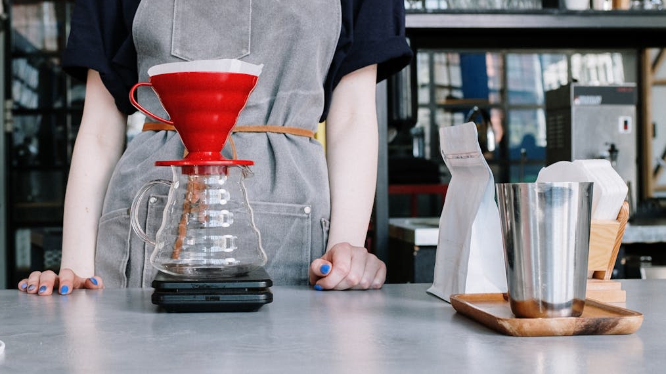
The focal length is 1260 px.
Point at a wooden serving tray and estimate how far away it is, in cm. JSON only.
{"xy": [546, 326], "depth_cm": 125.0}
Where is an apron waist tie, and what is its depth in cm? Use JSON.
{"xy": [239, 130], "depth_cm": 178.8}
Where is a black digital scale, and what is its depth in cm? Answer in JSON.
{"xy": [213, 292], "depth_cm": 136.0}
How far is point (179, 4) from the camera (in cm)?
186.7
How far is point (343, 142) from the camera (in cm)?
181.1
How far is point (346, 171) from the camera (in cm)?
179.8
